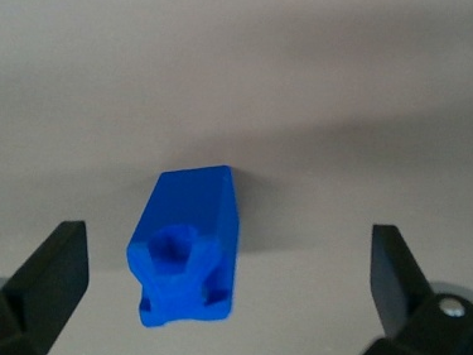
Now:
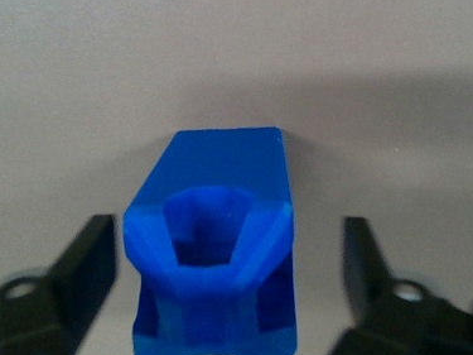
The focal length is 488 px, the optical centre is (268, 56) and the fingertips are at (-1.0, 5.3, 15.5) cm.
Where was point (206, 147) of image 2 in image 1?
[178, 188]
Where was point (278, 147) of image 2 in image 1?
[224, 185]
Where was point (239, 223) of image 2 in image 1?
[194, 246]
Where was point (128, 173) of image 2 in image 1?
[129, 201]
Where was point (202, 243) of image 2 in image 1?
[172, 256]
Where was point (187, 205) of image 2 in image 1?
[163, 237]
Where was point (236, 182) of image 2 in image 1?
[192, 221]
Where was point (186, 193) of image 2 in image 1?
[162, 231]
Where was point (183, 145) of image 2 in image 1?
[164, 186]
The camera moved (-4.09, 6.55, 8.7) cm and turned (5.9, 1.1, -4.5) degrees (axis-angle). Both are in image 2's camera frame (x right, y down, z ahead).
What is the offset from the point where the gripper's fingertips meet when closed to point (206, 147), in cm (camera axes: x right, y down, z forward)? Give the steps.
In image 1: (178, 188)
Lens distortion: small
With the camera's turn undone = (178, 188) rotated by (-5.9, -1.1, 4.5) degrees = (153, 236)
Parallax in y = 236 - 147 = 89 px
Pixels from centre = 236 - 56 = 180 px
Depth = (focal length * move down - pixels from centre * move ahead) / parallax = (488 * 6.55 - 180 * 8.7) / 89 = (3196.4 - 1566) / 89 = 1630.4 / 89 = 18.3 cm
Right of the camera = (x - centre x) * depth / focal length = (206 - 268) * 18.3 / 488 = -2.3 cm
Down from the camera = (y - centre y) * depth / focal length = (147 - 56) * 18.3 / 488 = 3.4 cm
From the fingertips = (right, down, depth) - fingertips = (-2.3, 3.4, 18.3) - (-1.0, 5.3, 15.5) = (-1.3, -1.9, 2.8) cm
Between the fingers? no
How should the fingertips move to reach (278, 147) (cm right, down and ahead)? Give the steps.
In image 1: (224, 185)
Lens distortion: small
With the camera's turn undone = (224, 185) rotated by (-5.9, -1.1, 4.5) degrees = (201, 236)
Parallax in y = 236 - 147 = 89 px
Pixels from centre = 236 - 56 = 180 px
Depth = (focal length * move down - pixels from centre * move ahead) / parallax = (488 * 6.55 - 180 * 8.7) / 89 = (3196.4 - 1566) / 89 = 1630.4 / 89 = 18.3 cm
Right of the camera = (x - centre x) * depth / focal length = (278 - 268) * 18.3 / 488 = 0.4 cm
Down from the camera = (y - centre y) * depth / focal length = (147 - 56) * 18.3 / 488 = 3.4 cm
From the fingertips = (right, down, depth) - fingertips = (0.4, 3.4, 18.3) - (-1.0, 5.3, 15.5) = (1.4, -1.9, 2.8) cm
Between the fingers? no
